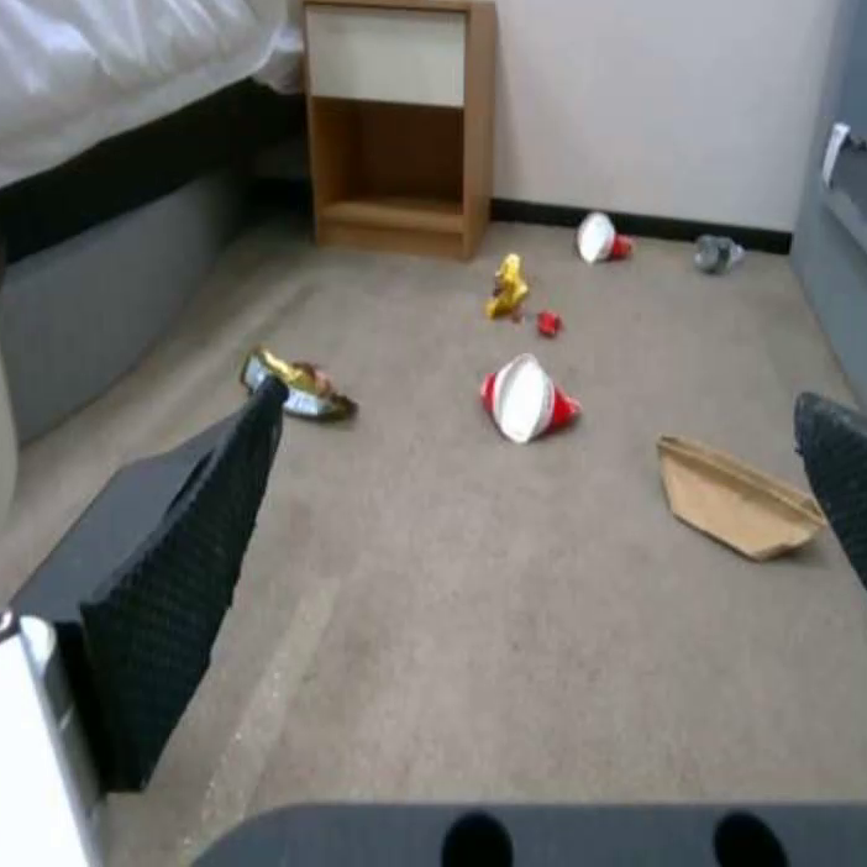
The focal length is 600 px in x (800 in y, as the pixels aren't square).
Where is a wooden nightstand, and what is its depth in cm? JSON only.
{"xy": [398, 68], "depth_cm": 127.7}
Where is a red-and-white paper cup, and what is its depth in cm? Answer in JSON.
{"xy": [525, 405], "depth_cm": 89.4}
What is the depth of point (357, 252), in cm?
143.8
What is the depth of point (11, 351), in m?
0.79
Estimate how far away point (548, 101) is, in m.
1.54
